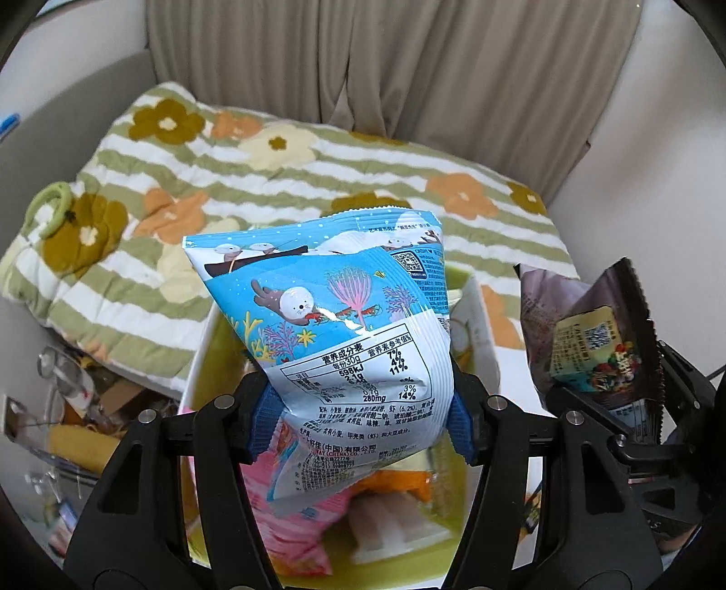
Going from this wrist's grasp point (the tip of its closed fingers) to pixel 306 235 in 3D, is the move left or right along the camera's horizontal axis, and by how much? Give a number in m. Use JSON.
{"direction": "left", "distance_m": 0.021}

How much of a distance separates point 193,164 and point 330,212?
48.4 cm

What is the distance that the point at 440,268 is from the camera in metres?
0.102

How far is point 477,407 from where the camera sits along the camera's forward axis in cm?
7.5

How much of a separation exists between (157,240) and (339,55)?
917 mm

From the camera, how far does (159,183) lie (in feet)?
1.983

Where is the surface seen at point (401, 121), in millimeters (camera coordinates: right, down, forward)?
(163, -703, 1081)

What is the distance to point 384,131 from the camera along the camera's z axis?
41.09 inches

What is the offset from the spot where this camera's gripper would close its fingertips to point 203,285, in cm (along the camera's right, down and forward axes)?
(-34.4, -2.7, 39.5)

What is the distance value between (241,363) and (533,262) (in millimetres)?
908

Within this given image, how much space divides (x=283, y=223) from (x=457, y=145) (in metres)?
0.898

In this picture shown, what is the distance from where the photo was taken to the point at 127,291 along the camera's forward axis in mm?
454

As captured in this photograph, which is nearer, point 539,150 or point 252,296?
point 252,296

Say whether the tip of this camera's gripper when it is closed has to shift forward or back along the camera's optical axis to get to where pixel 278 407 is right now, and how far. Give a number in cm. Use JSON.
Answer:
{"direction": "back", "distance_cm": 4.4}

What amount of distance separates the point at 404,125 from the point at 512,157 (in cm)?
54.6

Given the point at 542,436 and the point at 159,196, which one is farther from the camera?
the point at 159,196

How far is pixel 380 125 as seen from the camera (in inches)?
39.68

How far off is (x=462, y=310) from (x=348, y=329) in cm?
25.1

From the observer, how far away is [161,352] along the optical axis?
41.6 centimetres

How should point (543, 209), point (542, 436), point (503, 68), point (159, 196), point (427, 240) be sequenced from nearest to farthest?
point (542, 436) < point (427, 240) < point (159, 196) < point (503, 68) < point (543, 209)

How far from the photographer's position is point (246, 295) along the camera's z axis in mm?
81

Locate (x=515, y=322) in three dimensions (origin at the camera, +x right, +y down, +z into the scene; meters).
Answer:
(0.394, 0.107, 0.652)

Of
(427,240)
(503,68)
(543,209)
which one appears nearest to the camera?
(427,240)

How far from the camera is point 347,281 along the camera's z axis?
0.085m

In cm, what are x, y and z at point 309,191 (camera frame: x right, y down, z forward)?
(-16.3, -26.8, 78.9)

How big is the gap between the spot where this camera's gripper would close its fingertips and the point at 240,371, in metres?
0.195
